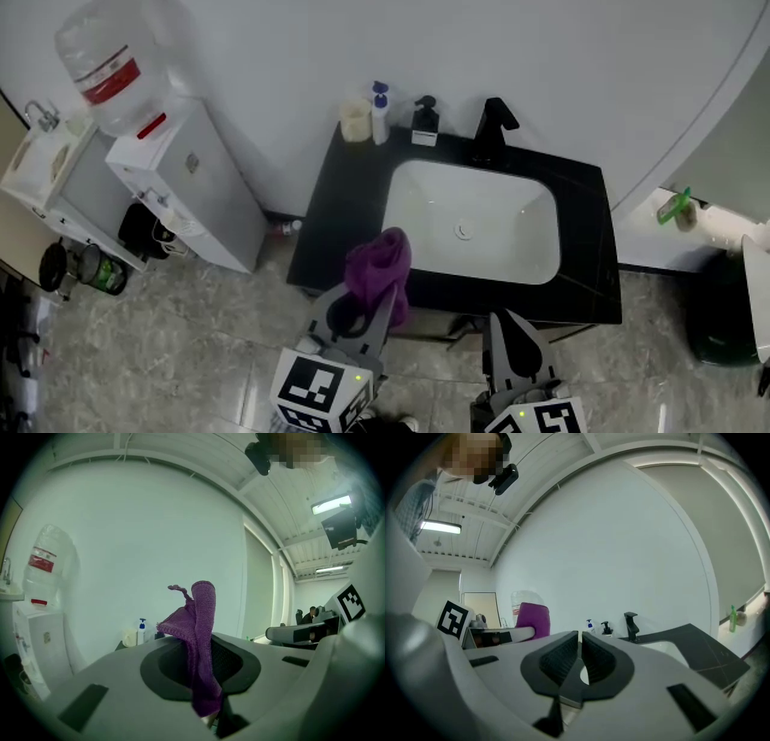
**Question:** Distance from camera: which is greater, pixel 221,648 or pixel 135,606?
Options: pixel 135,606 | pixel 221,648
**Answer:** pixel 135,606

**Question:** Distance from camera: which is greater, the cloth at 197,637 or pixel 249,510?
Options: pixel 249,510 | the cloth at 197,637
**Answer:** pixel 249,510

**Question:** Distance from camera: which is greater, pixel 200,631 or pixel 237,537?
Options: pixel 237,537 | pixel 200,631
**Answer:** pixel 237,537

